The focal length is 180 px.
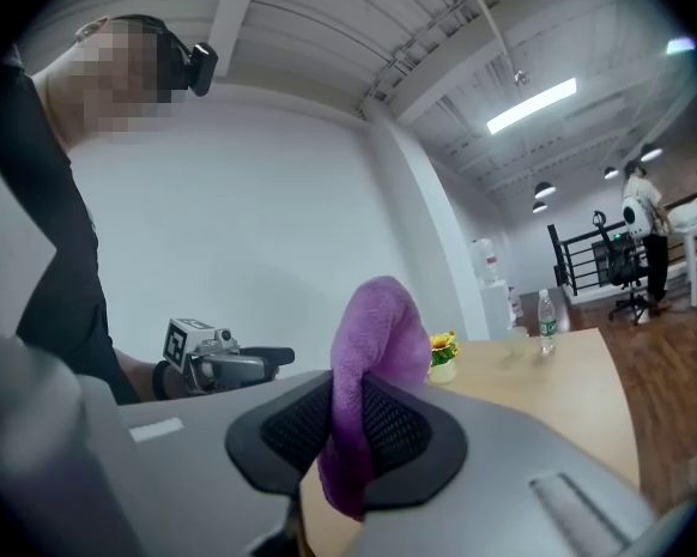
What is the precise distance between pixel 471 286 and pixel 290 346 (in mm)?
1432

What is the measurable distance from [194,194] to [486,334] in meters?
2.268

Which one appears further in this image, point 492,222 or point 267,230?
point 492,222

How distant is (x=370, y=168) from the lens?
139.7 centimetres

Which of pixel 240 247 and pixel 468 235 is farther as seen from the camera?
pixel 468 235

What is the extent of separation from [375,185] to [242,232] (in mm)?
1075

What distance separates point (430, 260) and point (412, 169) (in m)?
0.742

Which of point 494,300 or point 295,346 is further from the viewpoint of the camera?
point 494,300

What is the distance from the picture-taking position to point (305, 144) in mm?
1090

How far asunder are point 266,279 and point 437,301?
1.166 m

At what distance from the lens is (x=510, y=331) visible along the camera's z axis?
55.4cm

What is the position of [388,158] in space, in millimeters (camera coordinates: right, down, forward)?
(340, -1037, 1389)

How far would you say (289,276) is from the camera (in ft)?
2.718

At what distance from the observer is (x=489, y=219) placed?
3.713 meters

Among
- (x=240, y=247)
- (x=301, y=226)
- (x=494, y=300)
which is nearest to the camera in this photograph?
(x=240, y=247)

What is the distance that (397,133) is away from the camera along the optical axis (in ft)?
4.476

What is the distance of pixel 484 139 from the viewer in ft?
7.237

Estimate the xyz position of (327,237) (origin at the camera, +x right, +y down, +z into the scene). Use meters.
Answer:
(-0.117, -0.228, 0.997)

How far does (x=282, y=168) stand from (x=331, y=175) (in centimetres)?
33.5

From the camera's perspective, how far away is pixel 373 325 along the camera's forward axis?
104 millimetres

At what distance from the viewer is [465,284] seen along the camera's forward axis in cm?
127.3

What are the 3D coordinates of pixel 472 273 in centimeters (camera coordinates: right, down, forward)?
(110.7, -5.1, 142.7)

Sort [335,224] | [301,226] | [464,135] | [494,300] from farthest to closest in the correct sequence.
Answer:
[464,135] → [494,300] → [335,224] → [301,226]
